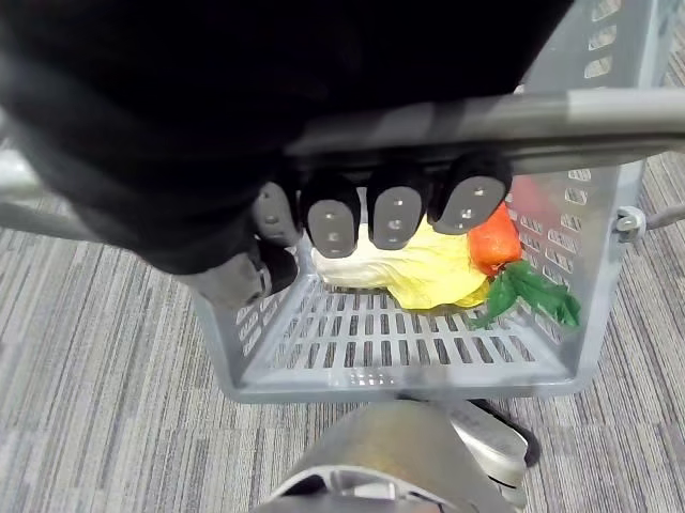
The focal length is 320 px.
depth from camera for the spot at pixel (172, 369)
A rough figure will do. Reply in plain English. The spot at pixel (172, 369) is at a depth of 67cm.
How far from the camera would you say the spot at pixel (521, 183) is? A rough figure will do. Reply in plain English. The estimated depth of the spot at pixel (521, 183) from the camera is 29cm.
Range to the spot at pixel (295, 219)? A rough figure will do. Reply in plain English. The spot at pixel (295, 219) has a depth from the camera of 9cm.
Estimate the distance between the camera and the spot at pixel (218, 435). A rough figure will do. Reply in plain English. The spot at pixel (218, 435) has a depth from the camera of 61cm.
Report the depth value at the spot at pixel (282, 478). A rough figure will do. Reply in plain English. Looking through the camera, the spot at pixel (282, 478) is about 56cm away.
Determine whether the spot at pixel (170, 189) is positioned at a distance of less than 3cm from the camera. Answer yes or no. no
